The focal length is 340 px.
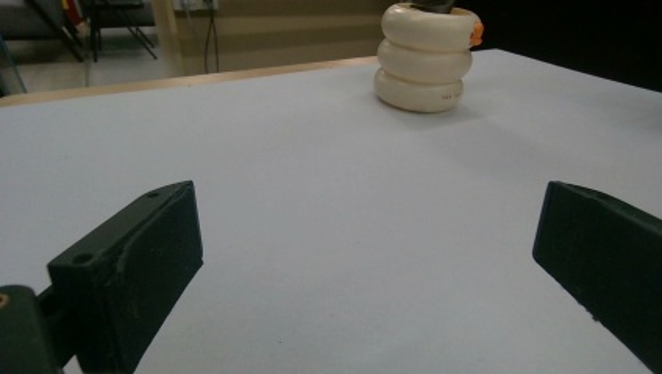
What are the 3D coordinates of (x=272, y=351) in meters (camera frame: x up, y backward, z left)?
(-0.071, -0.145, 0.025)

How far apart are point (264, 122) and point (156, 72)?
2618 millimetres

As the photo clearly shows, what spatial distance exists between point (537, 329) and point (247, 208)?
0.571 feet

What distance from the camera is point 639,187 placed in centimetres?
27.4

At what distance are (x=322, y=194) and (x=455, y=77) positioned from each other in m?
0.210

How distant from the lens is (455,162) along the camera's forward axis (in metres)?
0.288

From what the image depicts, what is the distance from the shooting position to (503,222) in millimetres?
227

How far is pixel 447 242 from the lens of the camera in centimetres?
20.8

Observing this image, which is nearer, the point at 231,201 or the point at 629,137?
the point at 231,201

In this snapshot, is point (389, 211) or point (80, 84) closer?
point (389, 211)

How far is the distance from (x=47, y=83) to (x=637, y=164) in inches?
118.50

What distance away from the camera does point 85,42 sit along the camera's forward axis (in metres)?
3.003

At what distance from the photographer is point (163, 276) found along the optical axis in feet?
0.243

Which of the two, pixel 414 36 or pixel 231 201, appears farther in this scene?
pixel 414 36

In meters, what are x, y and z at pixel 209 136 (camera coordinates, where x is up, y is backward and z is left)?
(0.045, -0.300, 0.107)

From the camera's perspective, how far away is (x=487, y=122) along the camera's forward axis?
0.369 meters

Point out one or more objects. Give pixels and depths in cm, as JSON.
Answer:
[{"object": "cup", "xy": [423, 55], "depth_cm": 33.7}]

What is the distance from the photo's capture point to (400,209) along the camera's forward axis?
231mm
